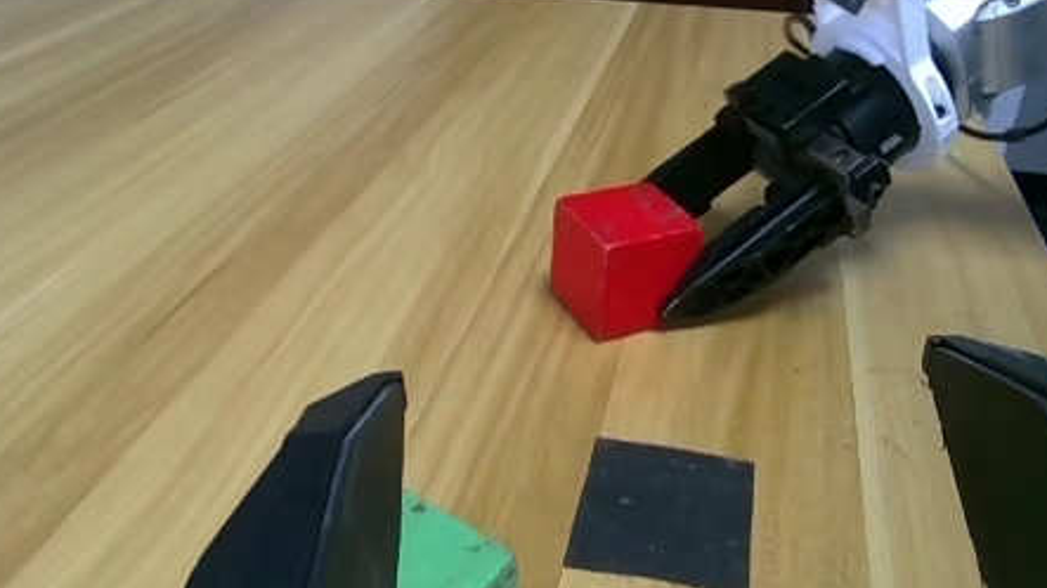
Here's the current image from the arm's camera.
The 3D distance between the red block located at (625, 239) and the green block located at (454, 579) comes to 0.162 m.
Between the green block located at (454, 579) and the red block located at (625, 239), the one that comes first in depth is the green block.
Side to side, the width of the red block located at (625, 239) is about 0.058 m.
